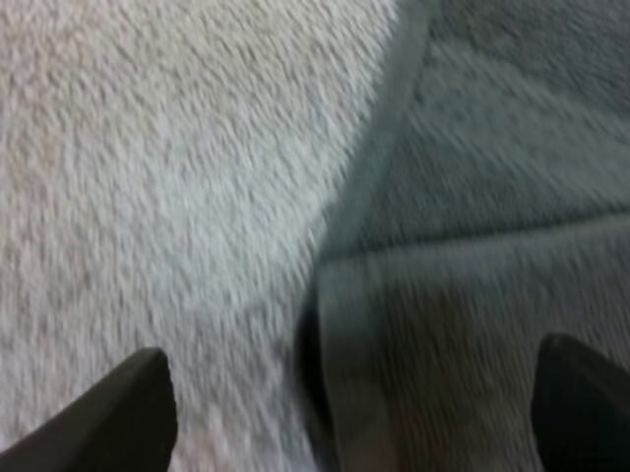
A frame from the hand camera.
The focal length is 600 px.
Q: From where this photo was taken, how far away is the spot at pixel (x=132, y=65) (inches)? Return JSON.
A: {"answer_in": 5.8}
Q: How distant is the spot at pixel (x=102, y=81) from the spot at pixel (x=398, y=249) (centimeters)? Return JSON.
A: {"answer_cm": 8.5}
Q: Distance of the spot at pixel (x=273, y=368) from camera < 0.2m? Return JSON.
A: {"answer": true}
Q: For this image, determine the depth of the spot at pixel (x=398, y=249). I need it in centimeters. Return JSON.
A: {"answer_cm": 16.1}
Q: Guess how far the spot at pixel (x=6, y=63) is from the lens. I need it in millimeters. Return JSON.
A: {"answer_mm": 143}
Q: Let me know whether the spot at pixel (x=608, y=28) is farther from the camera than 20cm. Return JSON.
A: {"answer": false}
